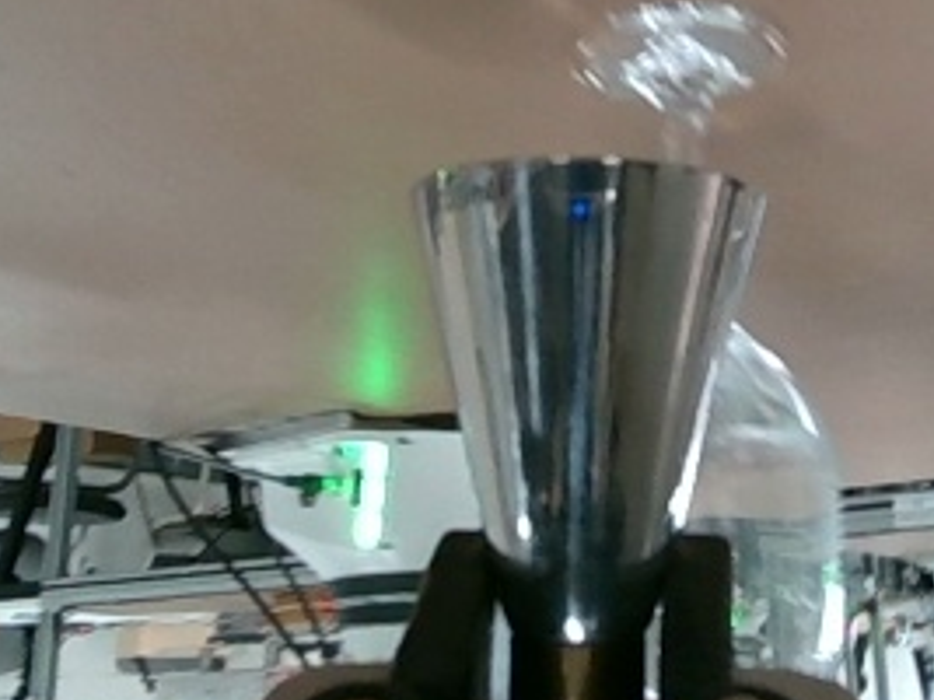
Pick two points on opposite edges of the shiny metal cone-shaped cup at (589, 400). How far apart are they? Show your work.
Actual size ~ 5.0 cm
Edges: (589, 159), (589, 642)
Apparent size = 642 - 159 = 483 px
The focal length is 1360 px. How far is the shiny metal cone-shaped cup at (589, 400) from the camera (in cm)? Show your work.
Distance = focal length * actual size / apparent size = 1360 * 5.0 / 483 = 14.1 cm
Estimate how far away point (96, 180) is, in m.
0.53
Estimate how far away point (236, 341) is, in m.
0.79
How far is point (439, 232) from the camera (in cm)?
14.6
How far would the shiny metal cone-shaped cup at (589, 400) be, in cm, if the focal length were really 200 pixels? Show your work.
Distance = focal length * actual size / apparent size = 200 * 5.0 / 483 = 2.1 cm
